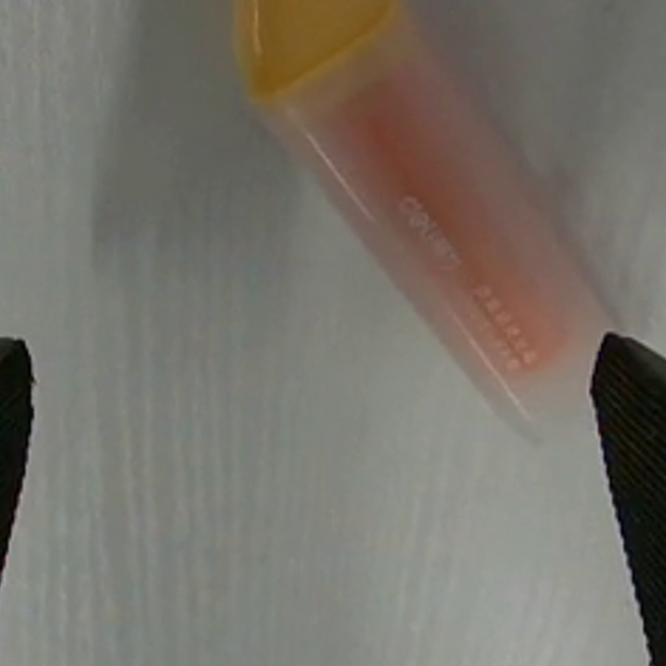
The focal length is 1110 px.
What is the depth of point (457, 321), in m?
0.179
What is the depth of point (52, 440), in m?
0.188
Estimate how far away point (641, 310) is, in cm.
18.3
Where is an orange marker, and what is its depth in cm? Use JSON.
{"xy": [347, 80], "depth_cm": 14.7}
